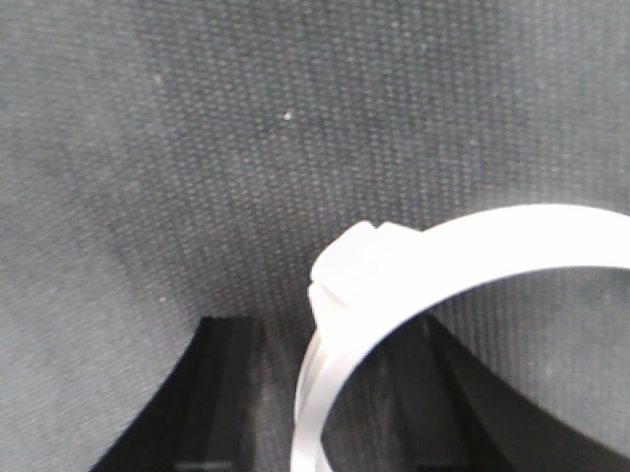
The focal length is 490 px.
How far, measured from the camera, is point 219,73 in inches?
4.24

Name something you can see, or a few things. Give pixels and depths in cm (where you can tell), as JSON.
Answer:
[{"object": "white curved PVC band", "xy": [394, 260]}, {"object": "dark mat", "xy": [149, 147], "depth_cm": 11.4}]

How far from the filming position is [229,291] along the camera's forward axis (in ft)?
0.408

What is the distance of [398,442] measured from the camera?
0.082m

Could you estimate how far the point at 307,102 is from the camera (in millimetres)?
109

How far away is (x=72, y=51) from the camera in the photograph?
10.7 cm

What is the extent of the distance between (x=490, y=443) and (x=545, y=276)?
60 millimetres

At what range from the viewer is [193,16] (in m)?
0.102

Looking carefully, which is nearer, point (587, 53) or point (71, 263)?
point (587, 53)

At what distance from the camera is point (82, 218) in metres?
0.121

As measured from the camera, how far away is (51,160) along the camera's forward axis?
115 millimetres

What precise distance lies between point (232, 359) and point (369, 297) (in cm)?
2.9

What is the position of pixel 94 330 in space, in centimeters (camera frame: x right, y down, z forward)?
(-6.0, 3.0, 13.3)

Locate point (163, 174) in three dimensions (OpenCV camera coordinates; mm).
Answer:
(-36, -11, 116)

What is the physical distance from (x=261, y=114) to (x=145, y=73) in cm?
2.7

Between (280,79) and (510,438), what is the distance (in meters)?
0.081
